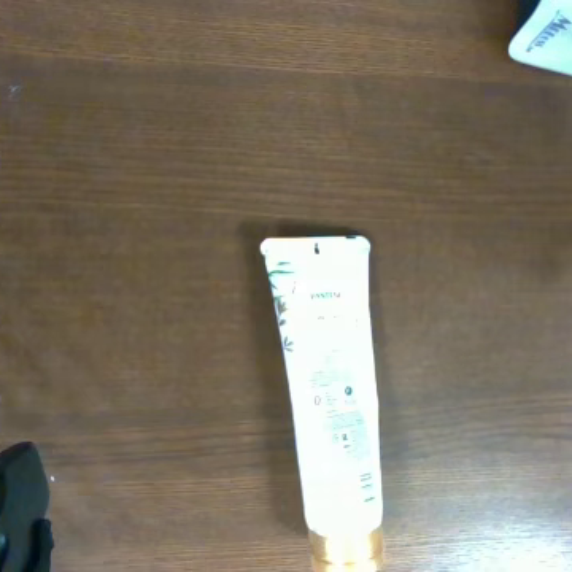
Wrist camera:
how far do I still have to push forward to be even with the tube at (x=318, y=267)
0.240 meters
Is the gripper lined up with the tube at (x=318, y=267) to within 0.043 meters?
No
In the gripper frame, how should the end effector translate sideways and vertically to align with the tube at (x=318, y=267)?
Right 0.007 meters / down 0.066 meters
